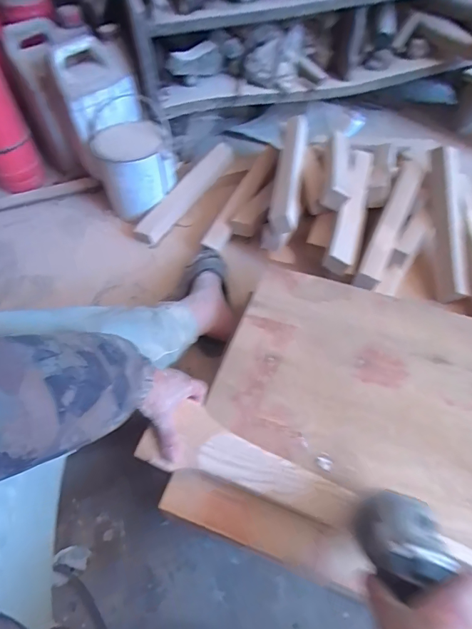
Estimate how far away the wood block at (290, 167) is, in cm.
90.1
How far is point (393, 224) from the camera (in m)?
0.814
